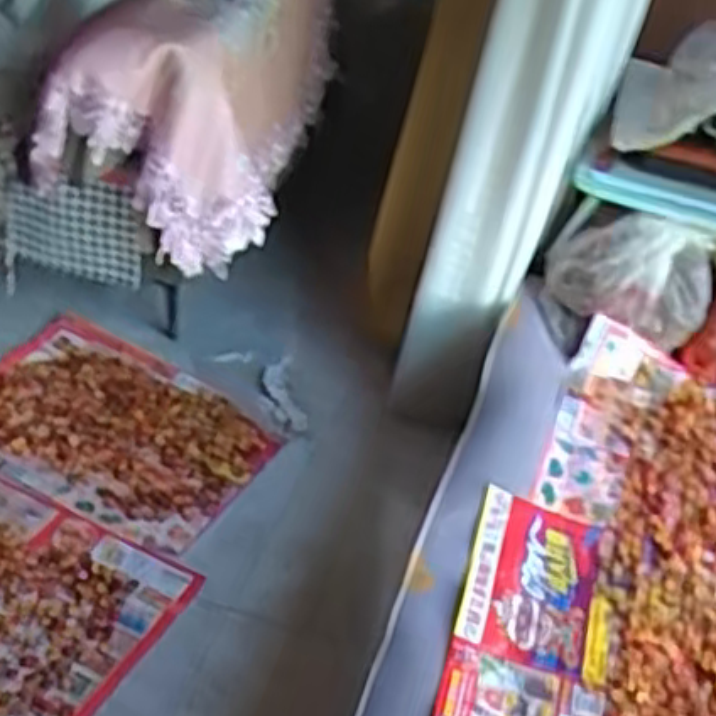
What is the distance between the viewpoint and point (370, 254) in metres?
2.62

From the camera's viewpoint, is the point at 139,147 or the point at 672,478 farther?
the point at 139,147

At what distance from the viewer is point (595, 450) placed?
1.69 metres

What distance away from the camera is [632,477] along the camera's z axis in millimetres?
1637

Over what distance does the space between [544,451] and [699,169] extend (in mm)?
606

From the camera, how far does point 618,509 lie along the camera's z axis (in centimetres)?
159.3

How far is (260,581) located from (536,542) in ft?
1.56

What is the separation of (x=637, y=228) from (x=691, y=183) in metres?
0.15

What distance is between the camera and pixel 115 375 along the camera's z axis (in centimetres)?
227.0

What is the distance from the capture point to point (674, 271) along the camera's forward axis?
5.995 feet

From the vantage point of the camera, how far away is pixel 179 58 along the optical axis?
6.523 ft

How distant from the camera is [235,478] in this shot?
199.5 centimetres

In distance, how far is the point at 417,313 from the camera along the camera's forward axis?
2256 millimetres

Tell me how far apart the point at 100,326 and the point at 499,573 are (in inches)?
49.35

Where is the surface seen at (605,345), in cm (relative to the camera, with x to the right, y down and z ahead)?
(42.8, -2.2, 185.4)

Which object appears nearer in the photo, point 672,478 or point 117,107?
point 672,478

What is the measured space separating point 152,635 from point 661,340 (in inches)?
39.47

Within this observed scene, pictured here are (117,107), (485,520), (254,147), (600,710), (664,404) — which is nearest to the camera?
(600,710)

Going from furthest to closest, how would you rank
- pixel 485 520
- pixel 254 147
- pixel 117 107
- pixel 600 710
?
pixel 254 147, pixel 117 107, pixel 485 520, pixel 600 710

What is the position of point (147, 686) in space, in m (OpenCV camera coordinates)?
(-0.316, 0.494, 1.588)

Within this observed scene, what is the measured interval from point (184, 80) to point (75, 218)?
1.235ft

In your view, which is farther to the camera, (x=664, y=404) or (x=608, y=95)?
(x=608, y=95)

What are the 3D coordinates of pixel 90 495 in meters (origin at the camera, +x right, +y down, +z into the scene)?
(-0.486, 0.250, 1.926)
